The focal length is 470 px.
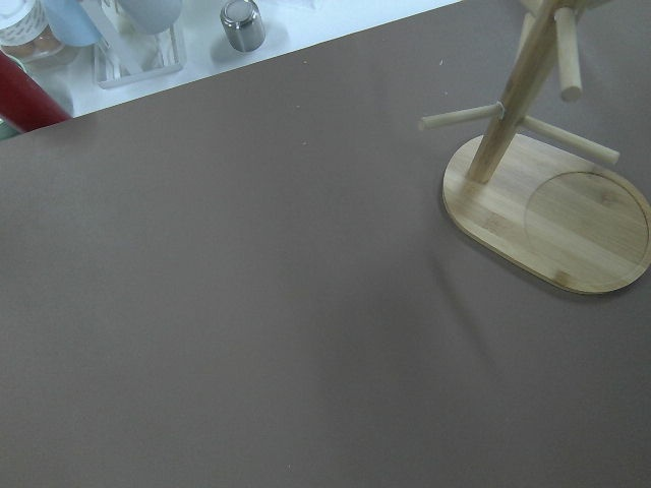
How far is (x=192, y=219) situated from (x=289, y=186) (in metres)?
0.112

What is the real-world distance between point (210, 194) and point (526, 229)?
13.34 inches

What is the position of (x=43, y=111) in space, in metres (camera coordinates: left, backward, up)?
(0.370, -0.616, 0.177)

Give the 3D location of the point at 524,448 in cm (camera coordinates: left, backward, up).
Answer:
(-17.9, -42.6, -18.2)

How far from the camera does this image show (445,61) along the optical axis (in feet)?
1.819

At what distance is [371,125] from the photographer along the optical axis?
53.8cm

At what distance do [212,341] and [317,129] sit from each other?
261 millimetres

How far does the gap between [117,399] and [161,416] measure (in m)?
0.049

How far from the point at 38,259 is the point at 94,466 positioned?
0.230 m

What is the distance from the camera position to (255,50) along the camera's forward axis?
706 millimetres

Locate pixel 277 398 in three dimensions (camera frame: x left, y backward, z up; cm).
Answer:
(4.7, -45.8, -14.6)

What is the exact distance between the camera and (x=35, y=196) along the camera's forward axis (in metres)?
0.548

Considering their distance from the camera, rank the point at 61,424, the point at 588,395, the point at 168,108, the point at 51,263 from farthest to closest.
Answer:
1. the point at 168,108
2. the point at 51,263
3. the point at 61,424
4. the point at 588,395

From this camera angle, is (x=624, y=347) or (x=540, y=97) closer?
(x=624, y=347)

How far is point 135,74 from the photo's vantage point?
27.94 inches

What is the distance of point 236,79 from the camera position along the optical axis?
573 millimetres

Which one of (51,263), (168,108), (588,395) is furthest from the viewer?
(168,108)

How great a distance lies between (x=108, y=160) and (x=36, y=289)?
0.165 metres

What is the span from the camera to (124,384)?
18.65 inches

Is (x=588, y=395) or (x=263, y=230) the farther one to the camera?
(x=263, y=230)

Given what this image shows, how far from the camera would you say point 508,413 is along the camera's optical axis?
1.430 feet

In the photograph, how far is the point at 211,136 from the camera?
55.2 cm

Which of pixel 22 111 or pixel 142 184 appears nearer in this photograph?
pixel 142 184
